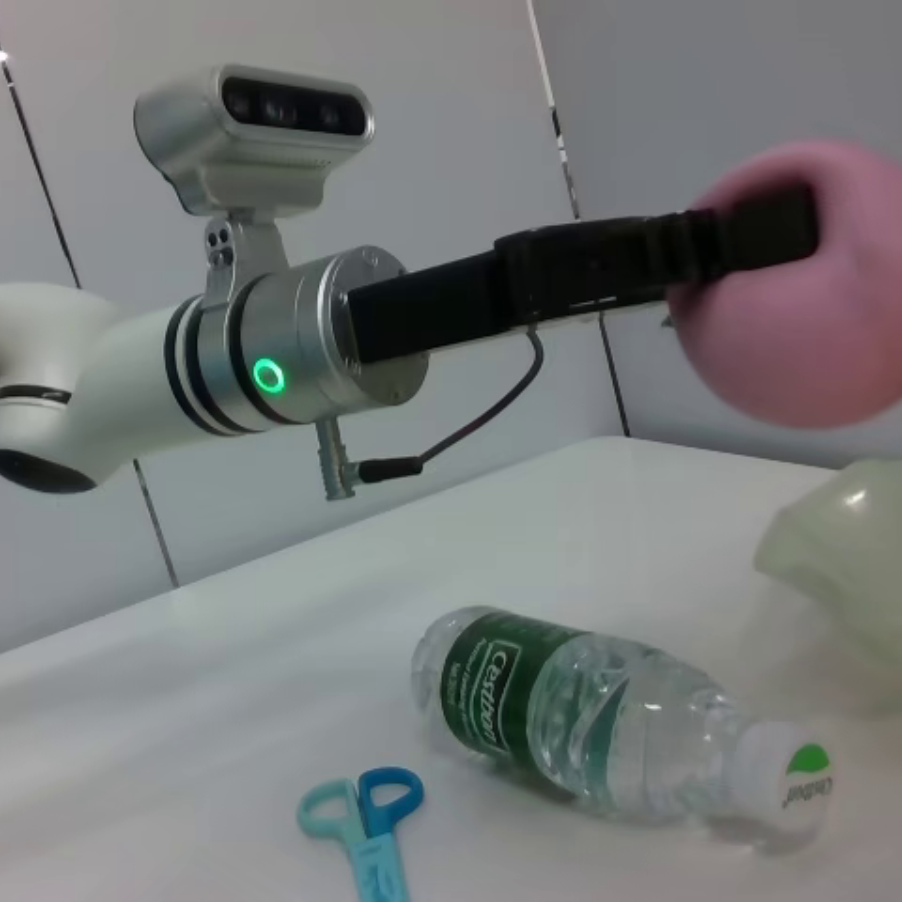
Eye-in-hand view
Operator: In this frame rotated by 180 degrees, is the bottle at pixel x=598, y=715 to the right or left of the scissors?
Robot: Left.
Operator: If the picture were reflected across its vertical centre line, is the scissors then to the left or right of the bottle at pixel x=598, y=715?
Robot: Right.
